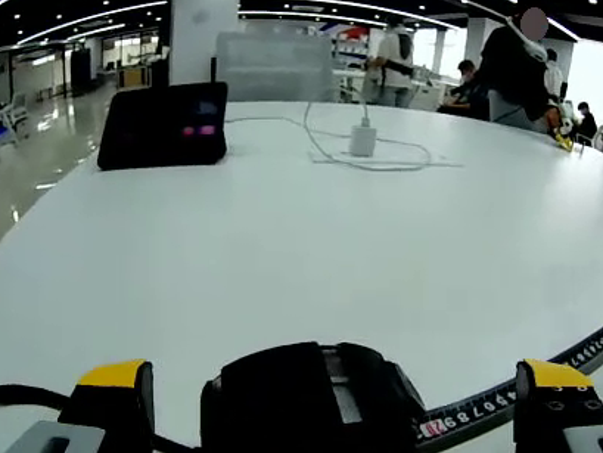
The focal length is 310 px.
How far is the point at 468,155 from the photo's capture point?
0.637m

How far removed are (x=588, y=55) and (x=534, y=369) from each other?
6.528 metres

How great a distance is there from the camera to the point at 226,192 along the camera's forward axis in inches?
15.98

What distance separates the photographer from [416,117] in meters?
1.001

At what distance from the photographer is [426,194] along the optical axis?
430 millimetres

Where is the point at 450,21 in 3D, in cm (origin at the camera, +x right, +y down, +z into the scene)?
(298.9, -438.2, 501.5)

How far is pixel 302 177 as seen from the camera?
457 millimetres

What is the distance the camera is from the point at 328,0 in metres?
5.166

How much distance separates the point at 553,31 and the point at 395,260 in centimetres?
693.4

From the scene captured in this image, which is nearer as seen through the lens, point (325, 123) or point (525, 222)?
point (525, 222)

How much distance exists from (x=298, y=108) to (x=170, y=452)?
0.975 meters

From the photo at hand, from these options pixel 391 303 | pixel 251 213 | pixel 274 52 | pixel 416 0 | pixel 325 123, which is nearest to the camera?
pixel 391 303

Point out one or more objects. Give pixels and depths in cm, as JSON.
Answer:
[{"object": "case", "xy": [307, 425], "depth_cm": 7.5}]

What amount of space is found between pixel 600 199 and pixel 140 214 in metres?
0.923

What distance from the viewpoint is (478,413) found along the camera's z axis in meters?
0.132

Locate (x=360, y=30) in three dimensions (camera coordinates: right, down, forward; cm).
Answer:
(105.8, -393.7, 530.5)

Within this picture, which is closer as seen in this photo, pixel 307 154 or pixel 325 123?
pixel 307 154

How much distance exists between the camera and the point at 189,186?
1.373ft
